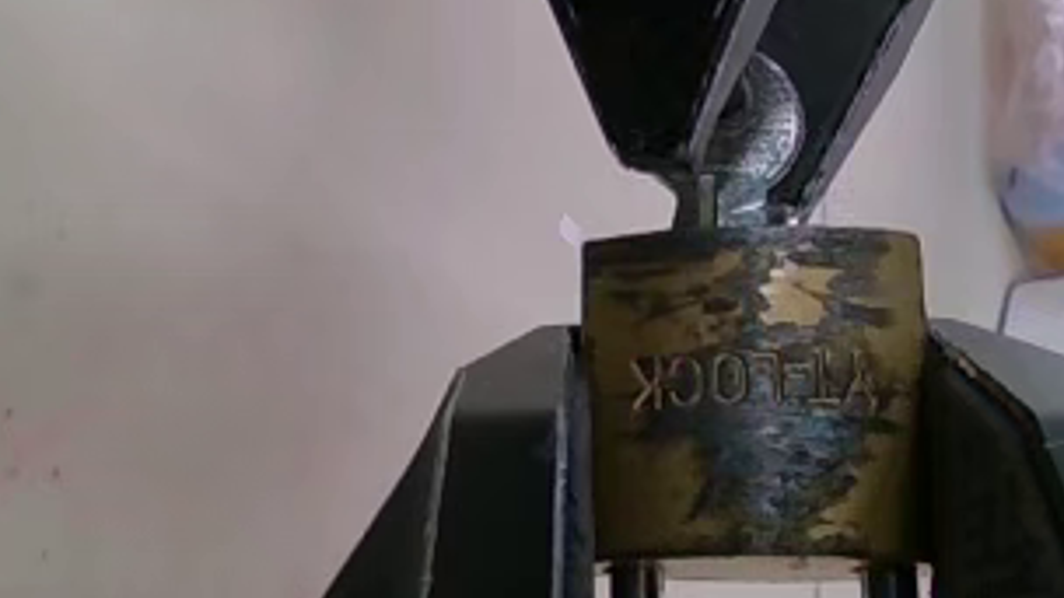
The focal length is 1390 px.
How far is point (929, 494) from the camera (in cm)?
9.0
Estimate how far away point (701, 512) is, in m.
0.089
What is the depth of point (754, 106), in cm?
10.2
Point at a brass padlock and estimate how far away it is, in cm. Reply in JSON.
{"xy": [757, 382], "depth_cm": 9.0}
